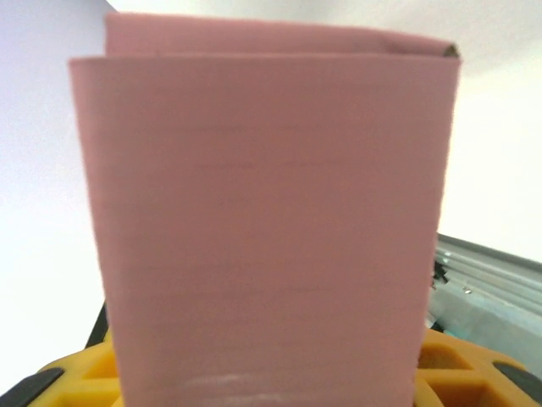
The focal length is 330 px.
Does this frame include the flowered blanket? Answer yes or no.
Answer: no
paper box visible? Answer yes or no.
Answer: yes
